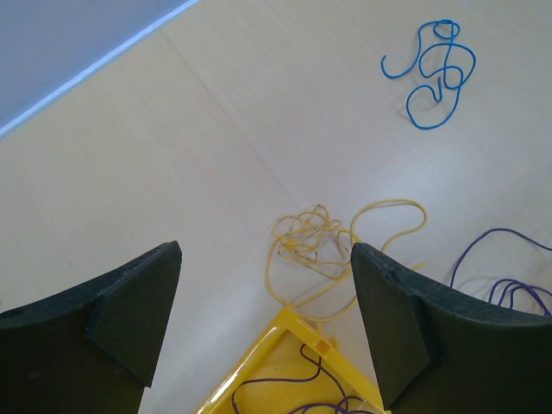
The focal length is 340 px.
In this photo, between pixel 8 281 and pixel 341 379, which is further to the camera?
pixel 8 281

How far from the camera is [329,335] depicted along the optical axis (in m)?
0.28

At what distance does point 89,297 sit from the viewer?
85 millimetres

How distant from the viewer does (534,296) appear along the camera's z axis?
0.27m

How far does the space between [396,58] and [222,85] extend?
17.6cm

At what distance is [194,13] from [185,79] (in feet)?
0.27

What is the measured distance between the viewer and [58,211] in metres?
0.33

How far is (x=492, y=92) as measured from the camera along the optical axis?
31.2 centimetres

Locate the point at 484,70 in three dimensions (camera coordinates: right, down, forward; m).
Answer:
(0.196, -0.134, 0.317)

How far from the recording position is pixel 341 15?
34.6cm

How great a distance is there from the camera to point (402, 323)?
9.2 cm

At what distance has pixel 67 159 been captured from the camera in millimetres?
345

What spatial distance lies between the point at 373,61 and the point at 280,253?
0.686 ft

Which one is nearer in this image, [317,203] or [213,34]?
[317,203]

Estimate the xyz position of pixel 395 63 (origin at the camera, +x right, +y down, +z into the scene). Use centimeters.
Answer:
(11.5, -14.5, 32.9)

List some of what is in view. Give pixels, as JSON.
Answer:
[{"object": "yellow bin", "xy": [288, 333]}, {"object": "blue wire", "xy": [440, 93]}]

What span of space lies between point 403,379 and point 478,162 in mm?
270

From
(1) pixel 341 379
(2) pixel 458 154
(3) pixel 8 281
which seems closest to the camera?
(1) pixel 341 379
